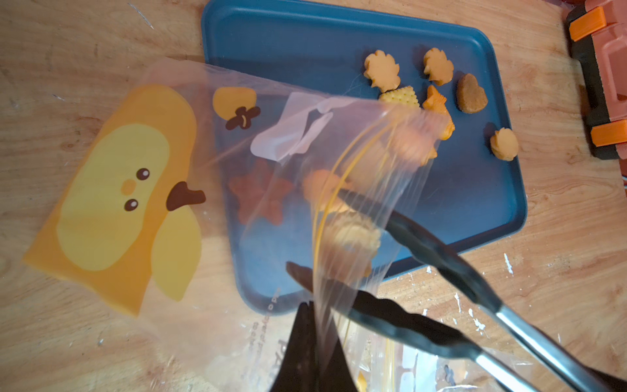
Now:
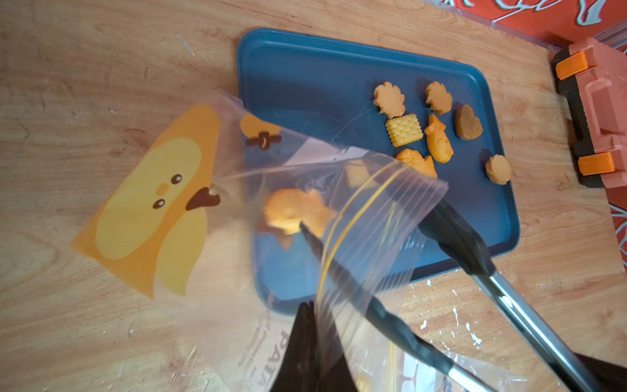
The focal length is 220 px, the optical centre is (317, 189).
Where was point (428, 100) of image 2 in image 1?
[426, 70]
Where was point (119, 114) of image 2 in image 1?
[68, 101]
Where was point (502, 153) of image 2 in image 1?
[508, 126]
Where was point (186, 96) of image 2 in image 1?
[147, 76]
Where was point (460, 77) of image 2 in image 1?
[463, 43]
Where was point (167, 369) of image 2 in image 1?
[145, 377]
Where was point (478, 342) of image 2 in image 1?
[481, 328]
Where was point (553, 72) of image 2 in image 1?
[566, 33]
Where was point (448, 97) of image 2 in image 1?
[449, 65]
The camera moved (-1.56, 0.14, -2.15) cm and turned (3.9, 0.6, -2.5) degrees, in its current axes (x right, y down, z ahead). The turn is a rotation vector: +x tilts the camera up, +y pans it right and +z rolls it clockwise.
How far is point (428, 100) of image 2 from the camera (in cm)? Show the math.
Match in image 1: (426, 70)
Lens distortion: small, but non-square pixels can throw off triangulation
Depth ≈ 29.9 cm
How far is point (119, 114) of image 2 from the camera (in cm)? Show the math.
Match in image 1: (68, 101)
Lens distortion: small
With the camera's turn undone = (68, 101) rotated by (-3.9, -0.6, 2.5) degrees = (73, 106)
Disparity in x = 73 − 119 = -46 px
Pixels from centre = 73 − 317 = -244 px
Depth = (focal length × move right − pixels from centre × move ahead) / disparity = (220 × (-1.56) − (-244) × (-2.15)) / (-46) = (-343.2 − 524.6) / (-46) = -867.8 / (-46) = 18.9 cm
